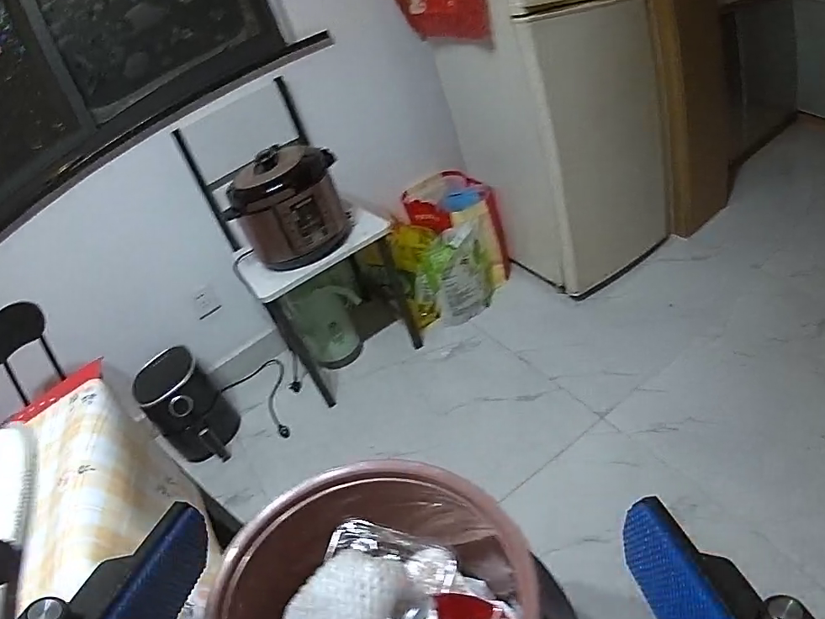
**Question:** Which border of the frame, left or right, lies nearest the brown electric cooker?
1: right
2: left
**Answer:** 2

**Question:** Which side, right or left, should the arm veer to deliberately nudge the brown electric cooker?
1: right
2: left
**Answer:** 2

